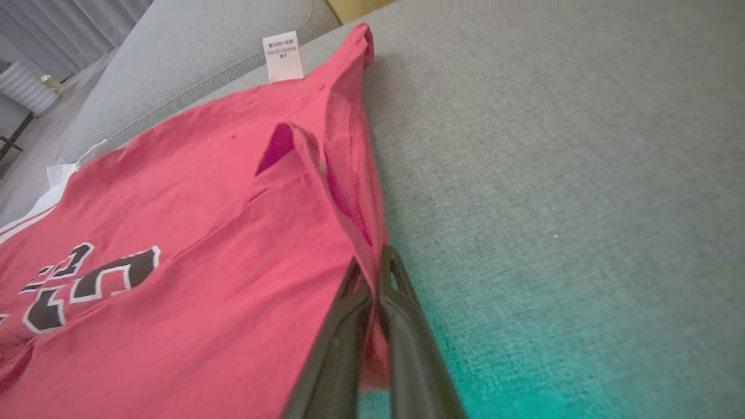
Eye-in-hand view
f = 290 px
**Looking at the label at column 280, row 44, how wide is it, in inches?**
Around 1.0 inches, I'd say.

